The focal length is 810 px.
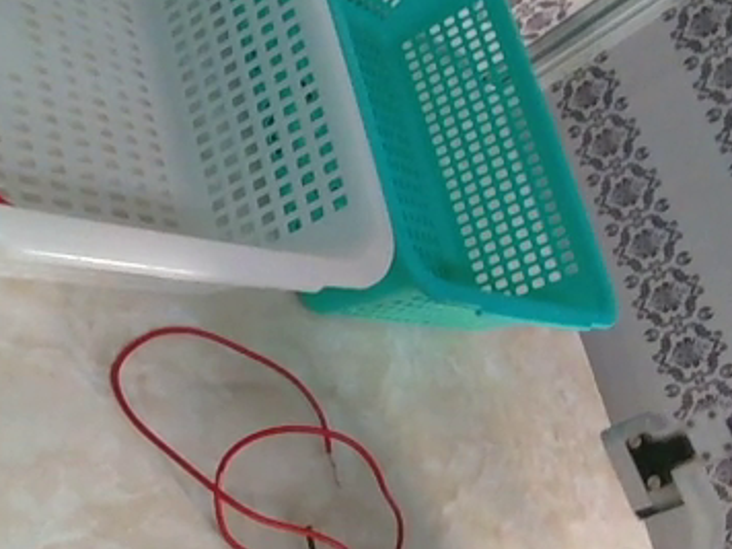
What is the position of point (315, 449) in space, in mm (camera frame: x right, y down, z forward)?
(-29, 99, 452)

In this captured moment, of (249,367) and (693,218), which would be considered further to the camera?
(693,218)

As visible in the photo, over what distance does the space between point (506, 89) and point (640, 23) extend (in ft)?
0.928

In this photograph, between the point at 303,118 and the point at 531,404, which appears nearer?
the point at 303,118

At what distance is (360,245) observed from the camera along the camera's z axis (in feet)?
1.283

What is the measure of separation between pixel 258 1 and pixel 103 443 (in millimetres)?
256

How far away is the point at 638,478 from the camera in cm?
32.8

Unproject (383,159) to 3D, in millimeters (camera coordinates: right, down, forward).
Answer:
(9, -59, 426)

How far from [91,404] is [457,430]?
11.25 inches

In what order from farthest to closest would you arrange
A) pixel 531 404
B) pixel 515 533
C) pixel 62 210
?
pixel 531 404 > pixel 515 533 > pixel 62 210

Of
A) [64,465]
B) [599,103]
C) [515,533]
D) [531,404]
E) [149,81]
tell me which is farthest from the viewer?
[599,103]

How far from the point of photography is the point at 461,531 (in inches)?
20.46

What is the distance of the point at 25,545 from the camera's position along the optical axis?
30.7cm

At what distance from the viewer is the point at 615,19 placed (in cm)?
86.0

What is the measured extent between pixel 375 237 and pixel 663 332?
20.36 inches

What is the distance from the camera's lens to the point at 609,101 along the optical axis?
880mm

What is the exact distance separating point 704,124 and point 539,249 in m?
0.303

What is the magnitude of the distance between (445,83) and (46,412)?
464 mm

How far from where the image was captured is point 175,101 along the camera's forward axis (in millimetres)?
470

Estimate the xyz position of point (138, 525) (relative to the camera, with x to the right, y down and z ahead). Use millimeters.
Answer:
(-101, 111, 348)

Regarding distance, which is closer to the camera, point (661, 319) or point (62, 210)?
point (62, 210)

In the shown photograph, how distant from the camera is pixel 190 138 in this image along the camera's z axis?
0.461 m

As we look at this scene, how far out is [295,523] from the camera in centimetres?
41.7
